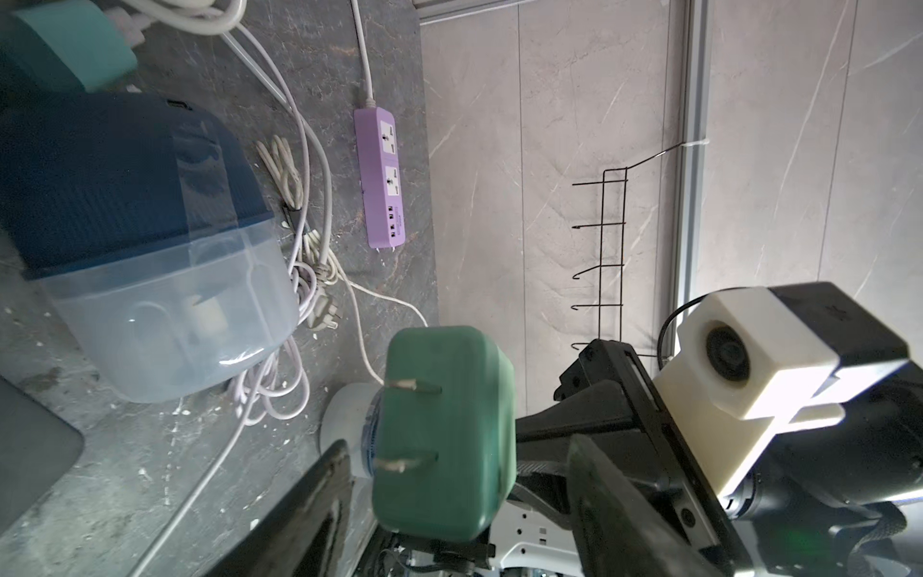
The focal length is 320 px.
Relative to the gripper, how far over to the left or right is the purple power strip at [376, 139]? Answer in cm.
left by 9.9cm
To get the purple power strip at [376, 139] straight ahead of the gripper, up or down in its camera view?
up
Let me know the depth of the purple power strip at [376, 139]. Answer in cm.
38.5cm
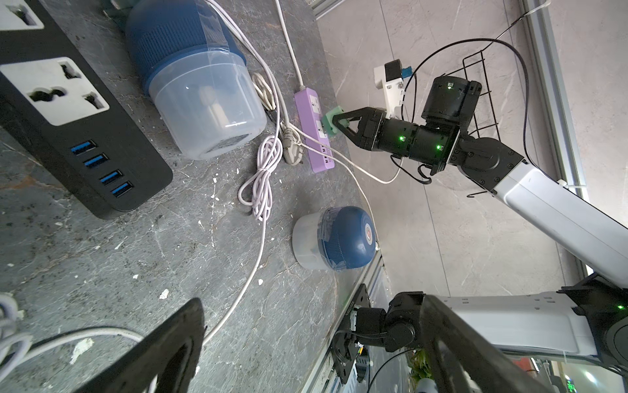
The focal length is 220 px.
Relative to the gripper, how far over to the left or right is the purple power strip at [306, 99]? Answer in cm.
left by 1.3cm
To get the purple power strip at [306, 99] straight ahead of the gripper, up or down in its camera view?
up
Let me know the depth of the purple power strip at [306, 99]. Answer in cm.
44.0cm
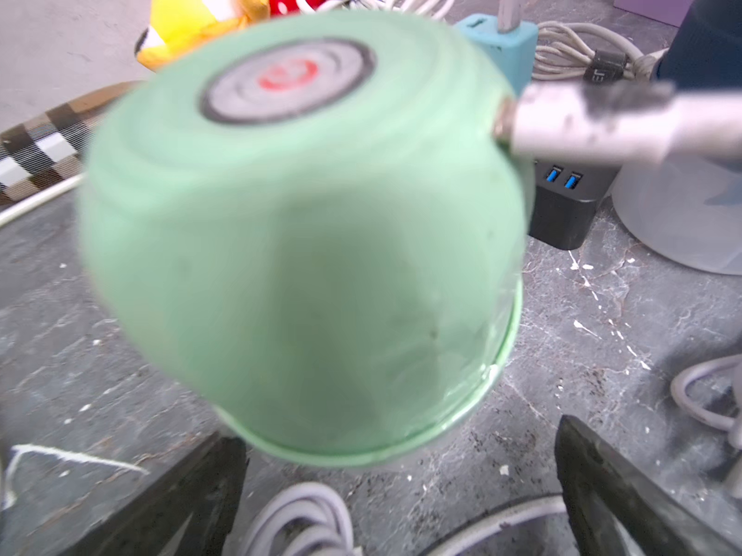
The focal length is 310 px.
Relative to the gripper, how far over to the left or right is the plush toy at [185, 22]? Answer in cm.
left by 18.7cm
To get the plush toy at [185, 22] straight ahead of the gripper, up or down in its camera view?
up
Let me know the depth of the plush toy at [185, 22]. Answer in cm.
27.1cm
